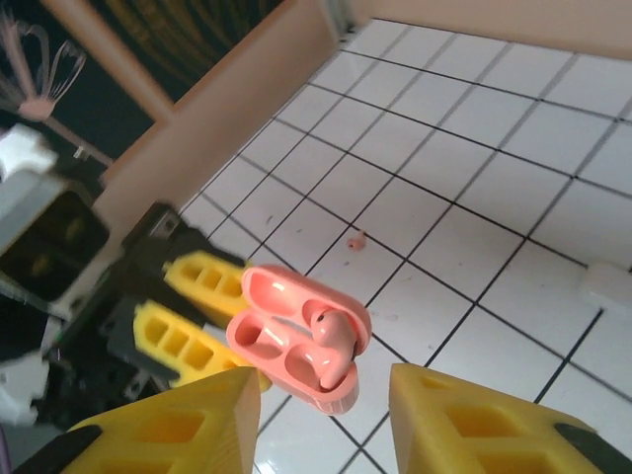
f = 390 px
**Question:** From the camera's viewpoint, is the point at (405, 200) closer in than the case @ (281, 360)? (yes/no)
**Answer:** No.

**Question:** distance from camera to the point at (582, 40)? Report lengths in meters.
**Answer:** ~0.546 meters.

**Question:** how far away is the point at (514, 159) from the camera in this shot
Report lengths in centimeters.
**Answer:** ~50.9 centimeters.

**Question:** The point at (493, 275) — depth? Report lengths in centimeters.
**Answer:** ~44.5 centimeters.

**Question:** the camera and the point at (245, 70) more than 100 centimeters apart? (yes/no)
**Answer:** No.

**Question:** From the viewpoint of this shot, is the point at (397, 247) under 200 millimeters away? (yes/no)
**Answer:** No.

